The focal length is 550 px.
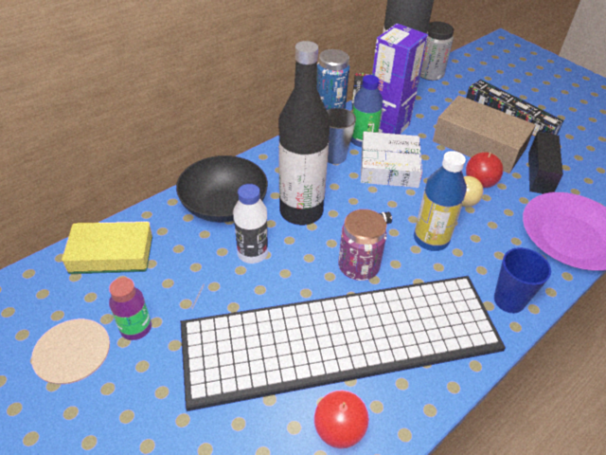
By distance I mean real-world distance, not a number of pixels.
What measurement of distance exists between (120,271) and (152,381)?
0.636 ft

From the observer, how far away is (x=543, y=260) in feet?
2.510

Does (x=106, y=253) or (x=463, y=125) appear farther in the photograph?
(x=463, y=125)

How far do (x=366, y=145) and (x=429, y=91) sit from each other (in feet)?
0.989

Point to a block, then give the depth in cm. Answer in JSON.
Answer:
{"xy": [544, 163], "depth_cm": 96.2}

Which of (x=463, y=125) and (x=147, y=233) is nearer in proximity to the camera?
(x=147, y=233)

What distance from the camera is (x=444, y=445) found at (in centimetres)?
137.1

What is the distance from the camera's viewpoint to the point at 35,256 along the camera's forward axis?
0.855 m

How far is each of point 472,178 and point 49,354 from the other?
697mm

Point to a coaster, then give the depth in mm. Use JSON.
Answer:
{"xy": [70, 352], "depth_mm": 739}

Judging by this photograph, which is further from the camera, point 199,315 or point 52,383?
point 199,315

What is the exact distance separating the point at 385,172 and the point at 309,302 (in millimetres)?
305

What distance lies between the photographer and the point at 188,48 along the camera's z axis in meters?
1.216

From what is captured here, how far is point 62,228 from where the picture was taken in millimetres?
1272

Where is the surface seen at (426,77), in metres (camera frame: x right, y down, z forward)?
(0.280, -0.340, 1.228)

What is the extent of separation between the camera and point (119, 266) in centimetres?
82.6

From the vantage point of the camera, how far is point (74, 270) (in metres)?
0.826

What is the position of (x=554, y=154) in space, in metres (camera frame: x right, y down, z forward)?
(0.460, -0.135, 0.982)

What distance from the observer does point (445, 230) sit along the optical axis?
0.847 meters

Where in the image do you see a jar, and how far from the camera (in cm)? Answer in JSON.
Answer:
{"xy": [436, 50], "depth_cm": 117.8}
